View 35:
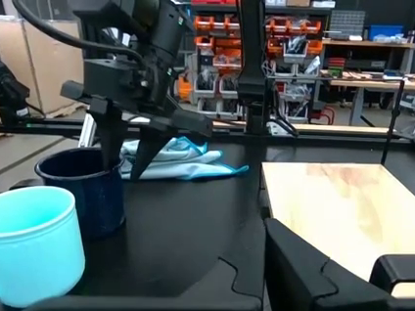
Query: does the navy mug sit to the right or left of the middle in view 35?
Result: left
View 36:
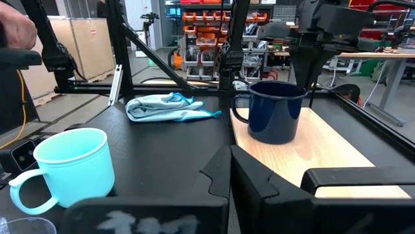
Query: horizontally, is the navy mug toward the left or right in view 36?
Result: right
